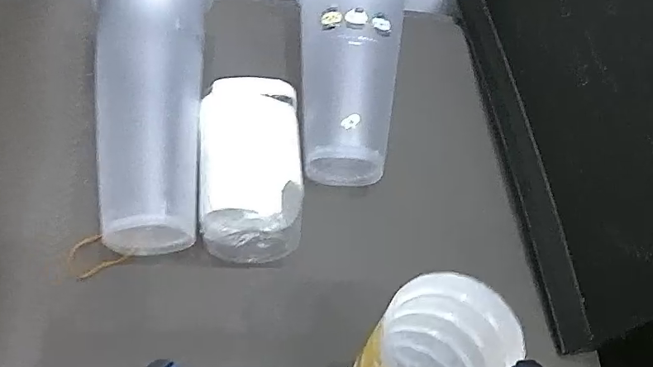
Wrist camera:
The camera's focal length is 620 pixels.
Operator: If the tall frosted cup near column 150, row 110 were slid sideways to the farther side edge of the photo, which edge would it reach, left or right? Answer in JSON.
Robot: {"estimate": "right"}
Operator: If the robot grabbed the white-wrapped jar near column 248, row 167 when it meant to grab the tall frosted cup near column 150, row 110, did it err to the right or left? Answer in JSON.
Robot: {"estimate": "right"}
Operator: If the screen darkens row by row starting at the bottom, which of the white-wrapped jar near column 248, row 167 or the tall frosted cup near column 150, row 110 goes dark first? Answer in JSON.
Robot: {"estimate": "the white-wrapped jar"}
